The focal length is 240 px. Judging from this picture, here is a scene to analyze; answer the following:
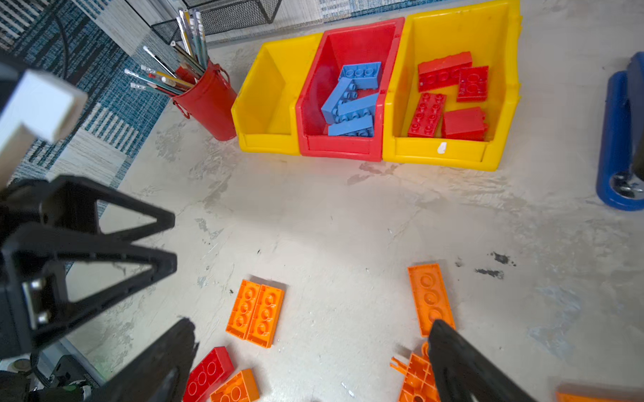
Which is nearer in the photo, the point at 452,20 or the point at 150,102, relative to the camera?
the point at 452,20

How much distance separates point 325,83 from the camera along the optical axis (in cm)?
37.7

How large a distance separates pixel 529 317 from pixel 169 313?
1.486ft

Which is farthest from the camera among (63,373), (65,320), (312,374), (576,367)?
(63,373)

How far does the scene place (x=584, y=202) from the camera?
249 mm

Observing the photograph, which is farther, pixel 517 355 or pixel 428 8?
pixel 428 8

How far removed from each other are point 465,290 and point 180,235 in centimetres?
43.7

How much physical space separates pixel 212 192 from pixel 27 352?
33.0 centimetres

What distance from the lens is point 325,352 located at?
0.889ft

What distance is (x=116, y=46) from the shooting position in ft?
1.86

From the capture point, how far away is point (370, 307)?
0.900ft

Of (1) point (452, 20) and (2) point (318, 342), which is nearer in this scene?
(2) point (318, 342)

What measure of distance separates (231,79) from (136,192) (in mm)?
326

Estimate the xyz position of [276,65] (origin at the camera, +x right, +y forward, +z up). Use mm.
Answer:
(-85, 444, 237)

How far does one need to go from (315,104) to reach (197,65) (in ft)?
0.64

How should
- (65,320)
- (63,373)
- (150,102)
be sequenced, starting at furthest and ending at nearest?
(150,102) → (63,373) → (65,320)

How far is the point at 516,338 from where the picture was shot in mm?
226

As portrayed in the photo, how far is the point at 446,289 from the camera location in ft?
0.85

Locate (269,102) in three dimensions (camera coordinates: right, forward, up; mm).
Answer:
(-99, 443, 171)

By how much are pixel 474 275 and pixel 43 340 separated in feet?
1.11

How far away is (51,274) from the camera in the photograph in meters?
0.12

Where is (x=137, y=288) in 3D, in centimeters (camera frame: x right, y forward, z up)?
(-12.6, 15.7, -5.6)

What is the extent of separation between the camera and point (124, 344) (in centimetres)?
36.9
